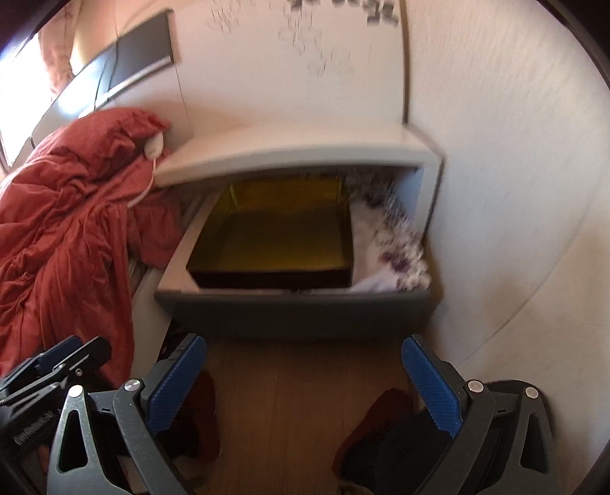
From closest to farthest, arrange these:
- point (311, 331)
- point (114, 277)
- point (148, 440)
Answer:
point (148, 440)
point (114, 277)
point (311, 331)

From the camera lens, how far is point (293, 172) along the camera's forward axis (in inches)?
24.13

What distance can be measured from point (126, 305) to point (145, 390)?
39.5cm

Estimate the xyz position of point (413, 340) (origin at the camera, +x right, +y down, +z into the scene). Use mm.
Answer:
(50, 33, 82)

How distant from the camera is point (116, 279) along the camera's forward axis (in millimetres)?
355

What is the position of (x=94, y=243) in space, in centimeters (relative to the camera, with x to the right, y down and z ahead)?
(-31.6, -2.2, 30.9)

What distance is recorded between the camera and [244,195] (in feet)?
2.063

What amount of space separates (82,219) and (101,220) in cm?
3.8

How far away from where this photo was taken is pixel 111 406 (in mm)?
44

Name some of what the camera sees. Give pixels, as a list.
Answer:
- grey drawer (294, 312)
- yellow-lined box (275, 240)

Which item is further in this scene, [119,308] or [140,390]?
[119,308]

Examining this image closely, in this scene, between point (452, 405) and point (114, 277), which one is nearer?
point (452, 405)

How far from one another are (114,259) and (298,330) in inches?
15.14

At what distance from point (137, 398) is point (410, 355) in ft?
0.314

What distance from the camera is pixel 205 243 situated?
512 mm

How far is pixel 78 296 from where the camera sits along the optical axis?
0.282 m

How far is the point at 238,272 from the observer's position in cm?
40.7

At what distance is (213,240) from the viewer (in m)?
0.539
